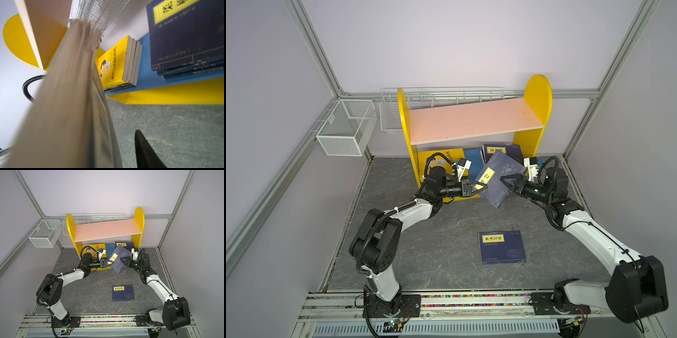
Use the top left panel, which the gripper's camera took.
Question: Less than 510 millimeters from the camera: is that where the surface at (209, 110) is? (Y/N)
Answer: Y

Question: Can you tell me which is farther away, the surface at (169, 6) or the surface at (109, 60)?
Answer: The more distant is the surface at (109, 60).

Question: Guess how far the surface at (127, 151) is from the lens. Report lengths in mm.
Answer: That's 398 millimeters.

